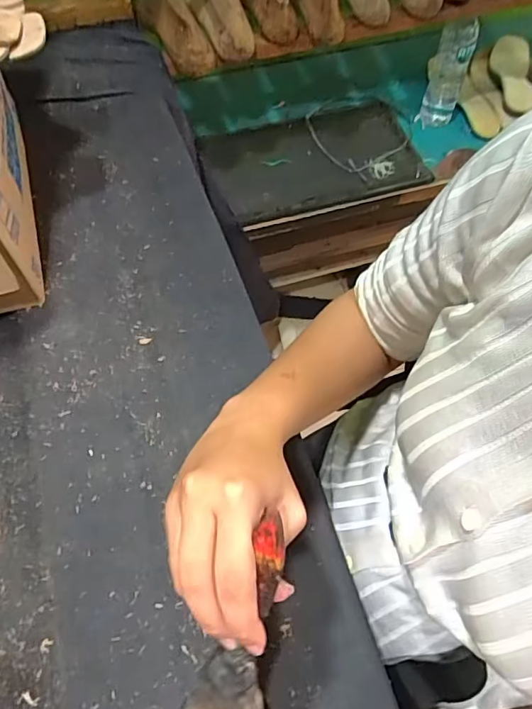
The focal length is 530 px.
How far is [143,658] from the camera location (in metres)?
0.392

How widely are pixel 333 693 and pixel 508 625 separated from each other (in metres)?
0.173

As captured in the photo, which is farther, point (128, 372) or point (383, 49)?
point (383, 49)

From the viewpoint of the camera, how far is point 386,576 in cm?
41.3

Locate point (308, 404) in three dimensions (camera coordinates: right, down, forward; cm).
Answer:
(3.0, 3.5, 36.6)

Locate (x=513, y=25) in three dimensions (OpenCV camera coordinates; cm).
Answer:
(48.7, -65.0, 104.1)

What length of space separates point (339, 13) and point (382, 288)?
0.553 metres

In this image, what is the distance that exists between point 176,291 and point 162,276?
27 mm

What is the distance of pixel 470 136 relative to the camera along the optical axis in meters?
1.005

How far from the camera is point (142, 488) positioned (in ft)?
1.493

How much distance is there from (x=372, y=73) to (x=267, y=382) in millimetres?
1031

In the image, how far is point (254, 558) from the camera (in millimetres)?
255

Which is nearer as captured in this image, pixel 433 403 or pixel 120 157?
pixel 433 403

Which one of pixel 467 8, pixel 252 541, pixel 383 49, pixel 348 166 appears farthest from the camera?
pixel 383 49

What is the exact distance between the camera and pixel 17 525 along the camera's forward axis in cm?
45.4

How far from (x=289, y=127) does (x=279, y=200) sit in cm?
19.3

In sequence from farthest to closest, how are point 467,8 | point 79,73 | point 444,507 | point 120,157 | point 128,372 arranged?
point 467,8
point 79,73
point 120,157
point 128,372
point 444,507

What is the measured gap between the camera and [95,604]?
41.0 cm

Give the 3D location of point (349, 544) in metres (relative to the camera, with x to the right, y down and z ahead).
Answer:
(0.070, 0.160, 0.445)

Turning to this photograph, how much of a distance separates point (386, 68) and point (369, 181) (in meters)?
0.363

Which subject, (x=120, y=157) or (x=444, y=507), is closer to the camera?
(x=444, y=507)

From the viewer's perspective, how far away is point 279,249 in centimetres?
115.5

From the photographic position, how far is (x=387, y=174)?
97.8cm
